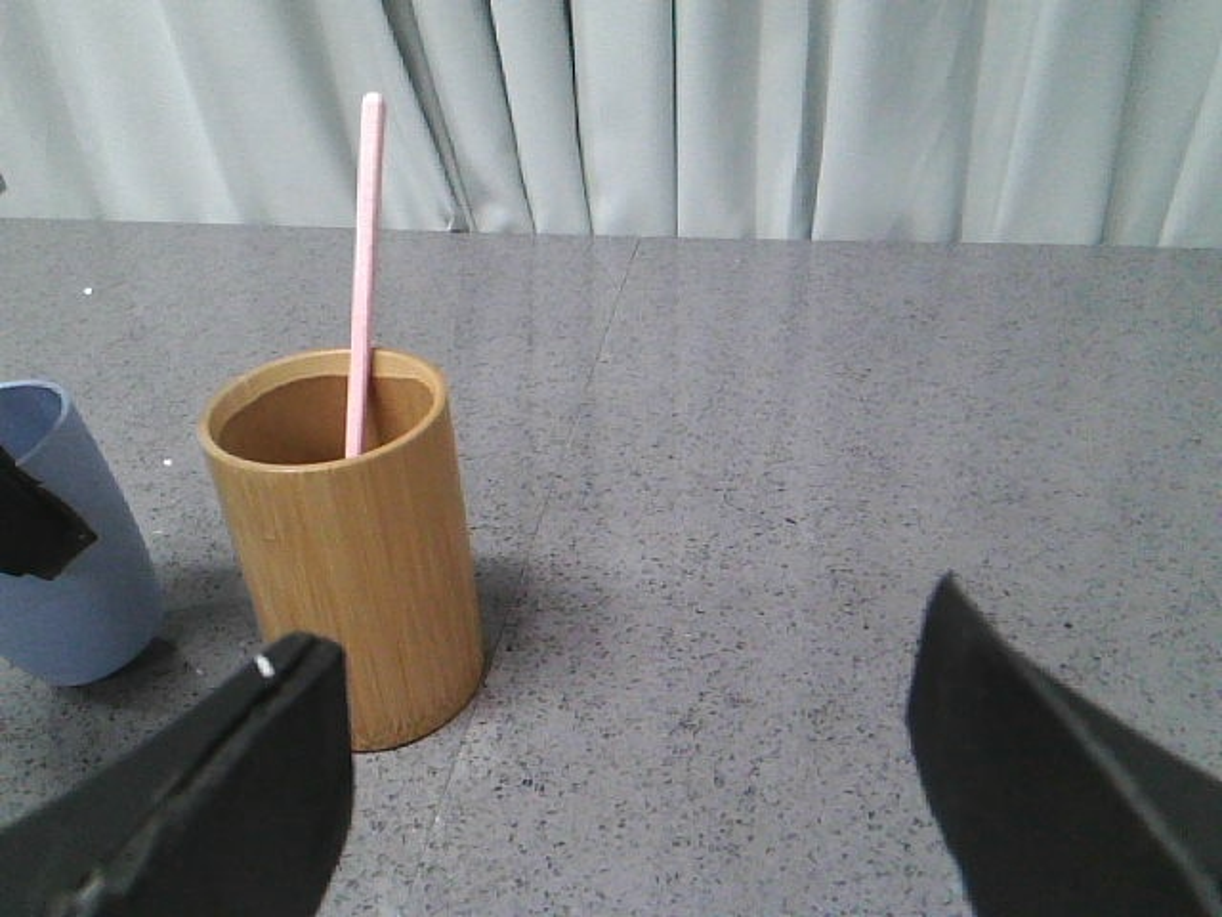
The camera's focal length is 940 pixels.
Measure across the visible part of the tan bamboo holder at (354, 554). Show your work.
Real span ≈ 15.0 cm
Edge pixels: (313, 351), (375, 749)
Span in pixels = sqrt((375 - 313)^2 + (749 - 351)^2) = 403 px
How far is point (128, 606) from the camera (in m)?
0.362
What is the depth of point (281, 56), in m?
0.740
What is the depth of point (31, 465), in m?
0.324
